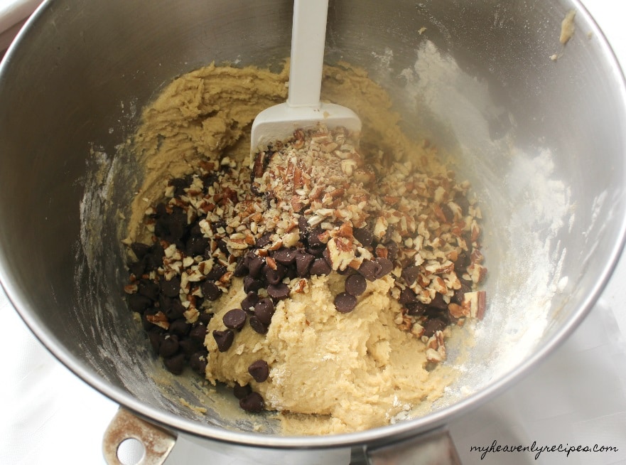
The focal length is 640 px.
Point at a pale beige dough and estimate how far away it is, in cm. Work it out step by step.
Location: (304, 323)
Opposite edges: (207, 67), (369, 426)
Size in the image = sqrt((369 - 207)^2 + (426 - 67)^2) = 394 px
Real size ≈ 17.1 cm
Distance = focal length * real size / size in the image = 640 * 17.1 / 394 = 27.8 cm
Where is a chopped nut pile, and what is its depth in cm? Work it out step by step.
Location: (301, 243)
Opposite edges: (131, 266), (477, 223)
Size in the image = sqrt((477 - 131)^2 + (266 - 223)^2) = 349 px
Real size ≈ 16.0 cm
Distance = focal length * real size / size in the image = 640 * 16.0 / 349 = 29.3 cm
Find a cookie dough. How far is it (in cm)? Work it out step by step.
Location: (310, 309)
Opposite edges: (142, 119), (446, 383)
Size in the image = sqrt((446 - 142)^2 + (383 - 119)^2) = 403 px
Real size ≈ 18.4 cm
Distance = focal length * real size / size in the image = 640 * 18.4 / 403 = 29.2 cm
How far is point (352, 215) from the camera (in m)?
0.283
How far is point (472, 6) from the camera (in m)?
0.276
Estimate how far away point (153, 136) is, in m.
0.305
